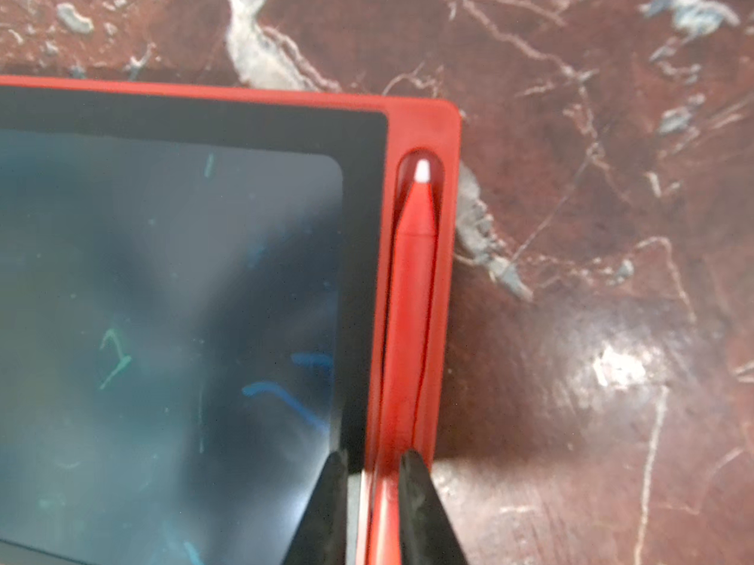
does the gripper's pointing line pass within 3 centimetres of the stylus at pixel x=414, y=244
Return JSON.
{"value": false}
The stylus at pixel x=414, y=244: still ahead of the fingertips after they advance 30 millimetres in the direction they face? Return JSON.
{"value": false}
